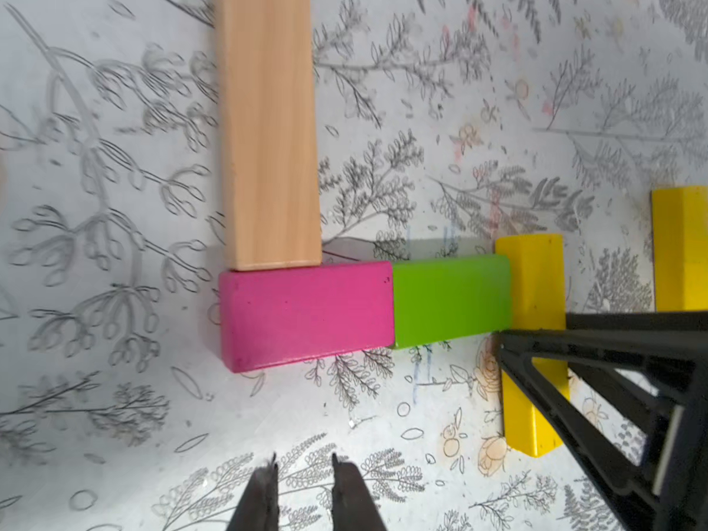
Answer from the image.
Determine how far the end effector tips are from the yellow block @ <682, 240>.

25.7 centimeters

How far am I from the pink block @ <320, 311>, measured at the fingertips?

4.9 centimeters

Before grasping the green block @ <451, 294>, what lateral and vertical alignment move is needed?

Right 6.0 centimeters, up 0.6 centimeters

